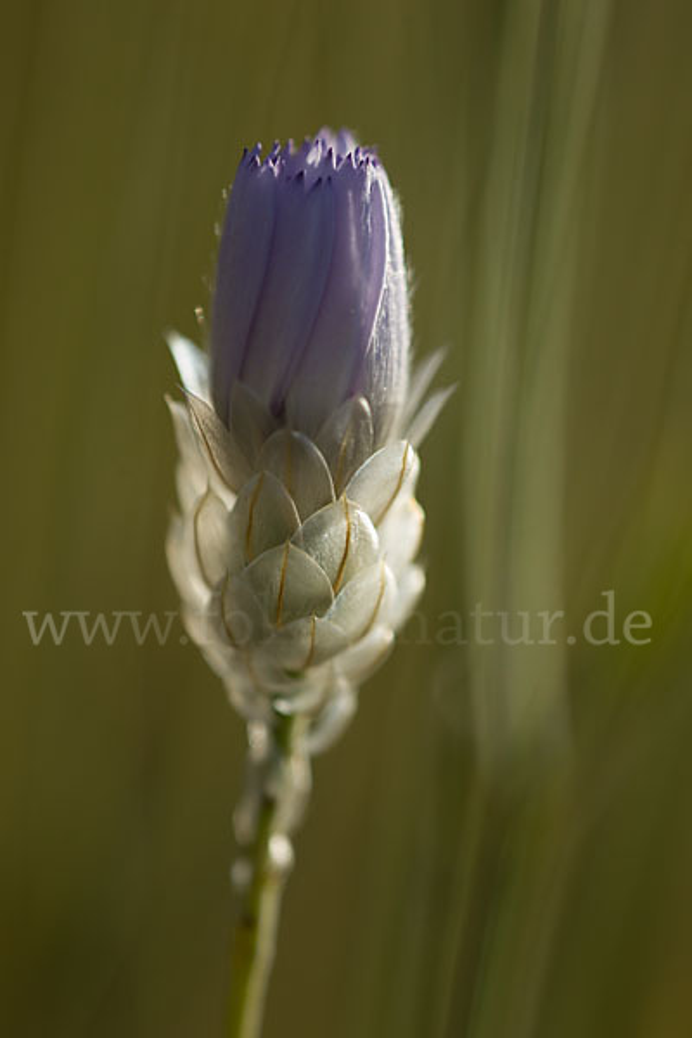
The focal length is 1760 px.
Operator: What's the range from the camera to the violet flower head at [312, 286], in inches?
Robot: about 4.0 in
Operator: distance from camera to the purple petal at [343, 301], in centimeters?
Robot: about 10.1 cm
